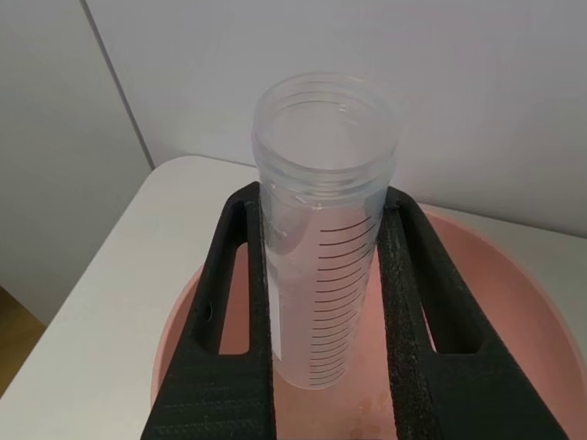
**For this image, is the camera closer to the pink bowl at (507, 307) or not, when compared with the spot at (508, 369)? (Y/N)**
N.

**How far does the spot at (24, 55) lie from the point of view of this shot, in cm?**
Approx. 31.0 cm.

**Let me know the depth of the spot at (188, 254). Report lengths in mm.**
Approx. 307 mm.

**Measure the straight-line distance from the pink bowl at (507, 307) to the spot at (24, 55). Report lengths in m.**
Approx. 0.313 m.

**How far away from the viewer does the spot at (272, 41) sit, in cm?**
Approx. 25.0 cm.

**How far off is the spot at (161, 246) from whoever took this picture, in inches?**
Approx. 12.3 in.

